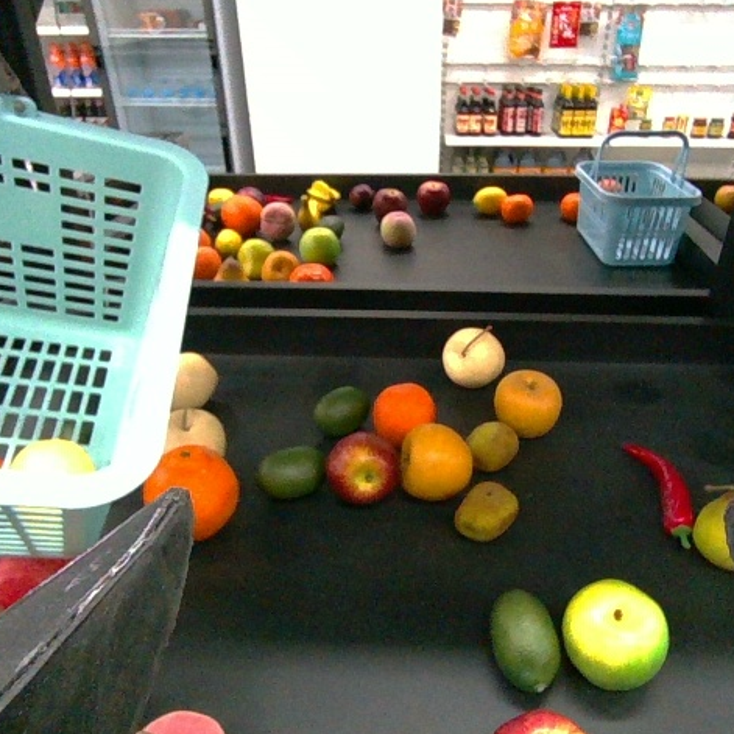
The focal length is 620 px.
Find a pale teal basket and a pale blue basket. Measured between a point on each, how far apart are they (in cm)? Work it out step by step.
Pale teal basket: at (52, 226), depth ≈ 48.5 cm
Pale blue basket: at (633, 225), depth ≈ 131.5 cm
Difference in the image plane ≈ 79.2 cm
Depth difference = 131.5 - 48.5 = 83.0 cm
Distance = √(difference in the image plane² + depth difference²) = √(79.2² + 83.0²) = 114.7 cm
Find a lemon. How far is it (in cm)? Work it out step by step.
Position in the image: (709, 525)
Edge pixels: (713, 501), (713, 563)
Apparent size = 563 - 501 = 62 px
Actual size ≈ 6.2 cm
Distance from the camera = focal length · actual size / apparent size = 620 · 6.2 / 62 = 62.0 cm
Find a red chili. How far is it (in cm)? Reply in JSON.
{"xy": [675, 497], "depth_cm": 67.0}
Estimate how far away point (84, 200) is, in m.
0.47
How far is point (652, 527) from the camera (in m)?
0.66
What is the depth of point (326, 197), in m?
1.68
